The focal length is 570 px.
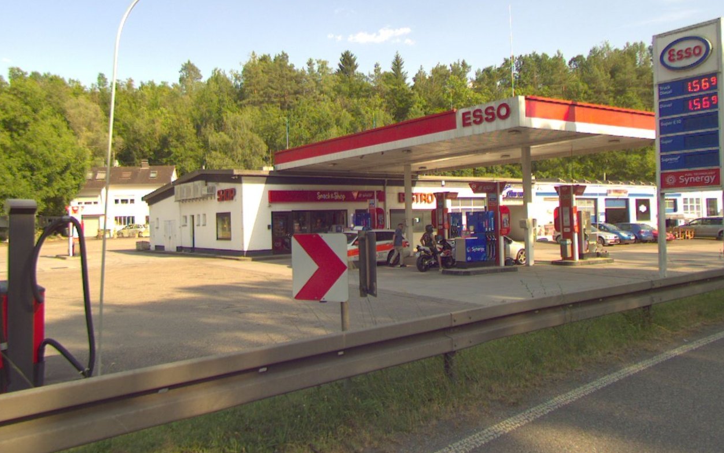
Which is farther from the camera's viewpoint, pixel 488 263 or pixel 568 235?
pixel 568 235

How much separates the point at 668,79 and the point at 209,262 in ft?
63.6

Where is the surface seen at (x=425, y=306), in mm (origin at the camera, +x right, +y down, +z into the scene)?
(1383, 1706, 13153)

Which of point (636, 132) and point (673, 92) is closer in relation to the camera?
point (673, 92)

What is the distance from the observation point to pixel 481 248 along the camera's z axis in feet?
69.2

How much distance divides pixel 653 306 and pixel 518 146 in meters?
15.5

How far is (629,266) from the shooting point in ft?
76.3

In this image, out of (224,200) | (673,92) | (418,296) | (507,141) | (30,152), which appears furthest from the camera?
(30,152)

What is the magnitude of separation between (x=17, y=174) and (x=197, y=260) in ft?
126

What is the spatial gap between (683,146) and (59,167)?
191 ft

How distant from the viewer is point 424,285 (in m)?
16.9

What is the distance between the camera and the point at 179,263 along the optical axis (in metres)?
26.3

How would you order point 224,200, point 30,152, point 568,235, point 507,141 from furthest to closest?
point 30,152 → point 224,200 → point 568,235 → point 507,141

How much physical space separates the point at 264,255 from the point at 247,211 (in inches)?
91.0

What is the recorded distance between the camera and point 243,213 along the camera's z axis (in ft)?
93.7

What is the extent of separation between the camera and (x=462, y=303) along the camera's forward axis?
13.6 m

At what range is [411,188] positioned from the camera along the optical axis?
2907 centimetres

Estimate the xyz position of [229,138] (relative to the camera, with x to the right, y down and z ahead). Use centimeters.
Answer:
(-1816, -1164, 7696)

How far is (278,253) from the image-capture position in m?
29.6

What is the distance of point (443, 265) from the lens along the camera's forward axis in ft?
72.1

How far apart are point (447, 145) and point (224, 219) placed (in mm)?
13924

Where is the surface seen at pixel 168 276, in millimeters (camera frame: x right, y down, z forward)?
(-6923, 1737, 19989)

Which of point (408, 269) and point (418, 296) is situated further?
point (408, 269)
